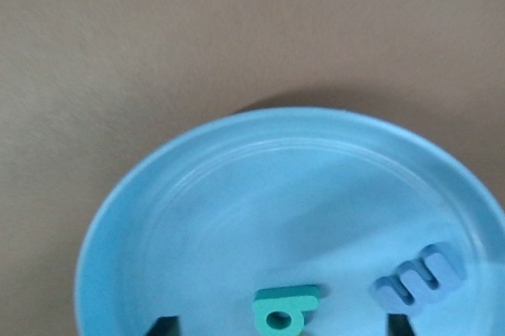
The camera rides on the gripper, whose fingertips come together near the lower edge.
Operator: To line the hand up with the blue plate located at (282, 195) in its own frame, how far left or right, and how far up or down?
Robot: 0.1 inches to the left, 1.8 inches up
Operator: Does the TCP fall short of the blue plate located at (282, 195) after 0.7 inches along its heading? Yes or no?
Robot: yes
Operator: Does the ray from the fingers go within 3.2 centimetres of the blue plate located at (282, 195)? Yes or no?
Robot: no
